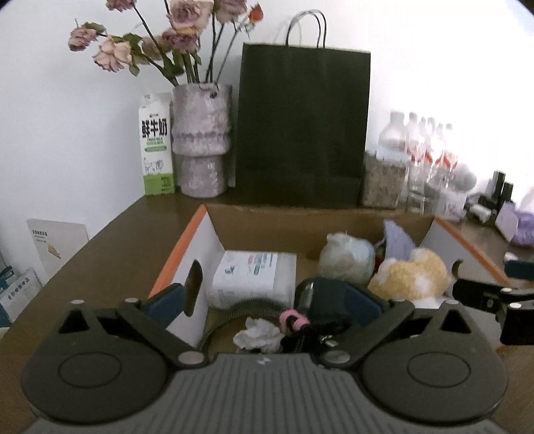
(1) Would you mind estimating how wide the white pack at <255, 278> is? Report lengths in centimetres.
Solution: 7.6 cm
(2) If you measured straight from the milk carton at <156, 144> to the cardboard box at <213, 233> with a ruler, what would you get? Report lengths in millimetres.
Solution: 316 mm
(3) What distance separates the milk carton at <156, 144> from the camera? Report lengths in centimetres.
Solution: 49.3 cm
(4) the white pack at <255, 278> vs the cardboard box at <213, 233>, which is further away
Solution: The cardboard box
